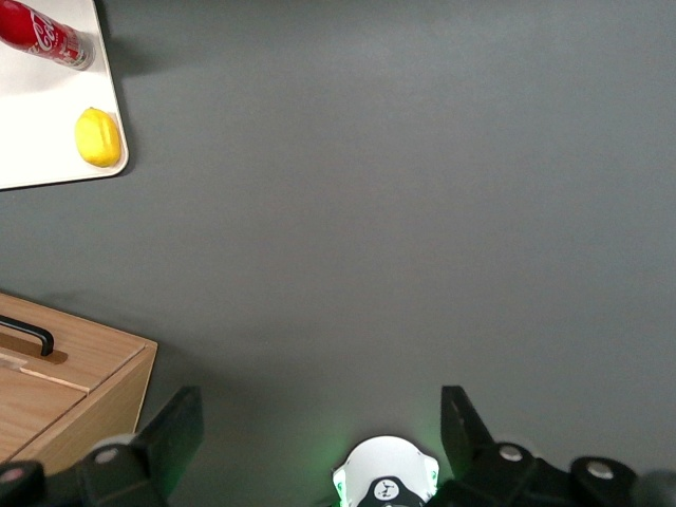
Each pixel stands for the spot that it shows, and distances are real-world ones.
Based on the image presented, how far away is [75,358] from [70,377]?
47mm

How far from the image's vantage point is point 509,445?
0.097m

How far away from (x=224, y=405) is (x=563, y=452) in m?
0.631

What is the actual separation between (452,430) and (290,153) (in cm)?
56.2

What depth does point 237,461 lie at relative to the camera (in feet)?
2.432

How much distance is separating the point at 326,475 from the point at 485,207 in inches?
22.12

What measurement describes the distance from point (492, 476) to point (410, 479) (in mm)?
649

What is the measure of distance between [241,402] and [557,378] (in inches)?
22.20

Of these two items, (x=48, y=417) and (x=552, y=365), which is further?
(x=552, y=365)

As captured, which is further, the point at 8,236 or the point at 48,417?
the point at 8,236

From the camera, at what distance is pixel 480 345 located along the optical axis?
704 mm

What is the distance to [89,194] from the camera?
0.635m

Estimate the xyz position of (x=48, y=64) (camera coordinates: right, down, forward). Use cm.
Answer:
(-43.6, -28.0, 59.6)

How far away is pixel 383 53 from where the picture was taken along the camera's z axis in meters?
0.605

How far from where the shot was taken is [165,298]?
674mm

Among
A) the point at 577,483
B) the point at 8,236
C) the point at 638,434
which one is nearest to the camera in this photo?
the point at 577,483

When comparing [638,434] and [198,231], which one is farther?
[638,434]

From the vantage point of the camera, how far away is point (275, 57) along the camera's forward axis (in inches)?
23.73

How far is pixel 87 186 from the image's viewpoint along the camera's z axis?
633mm

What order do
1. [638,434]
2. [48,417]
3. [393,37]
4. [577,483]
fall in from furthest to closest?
[638,434] → [393,37] → [48,417] → [577,483]

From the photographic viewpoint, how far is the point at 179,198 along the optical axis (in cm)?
64.1

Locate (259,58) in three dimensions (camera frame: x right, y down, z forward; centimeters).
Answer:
(-12.4, -29.1, 60.3)

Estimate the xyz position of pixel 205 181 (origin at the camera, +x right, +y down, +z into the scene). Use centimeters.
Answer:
(-21.5, -11.5, 63.7)
